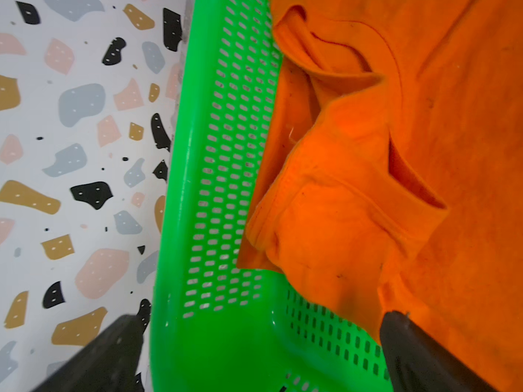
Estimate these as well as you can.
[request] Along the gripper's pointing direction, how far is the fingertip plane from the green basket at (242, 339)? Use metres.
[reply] 0.058 m along the approach axis.
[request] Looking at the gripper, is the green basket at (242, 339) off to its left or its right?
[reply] Hmm, left.
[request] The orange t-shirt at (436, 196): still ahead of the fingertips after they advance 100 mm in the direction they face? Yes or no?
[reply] No.
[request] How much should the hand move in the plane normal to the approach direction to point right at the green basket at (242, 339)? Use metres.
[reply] Shift 0.015 m to the left and 0.100 m down.
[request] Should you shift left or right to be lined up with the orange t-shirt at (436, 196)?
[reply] Easy: right.
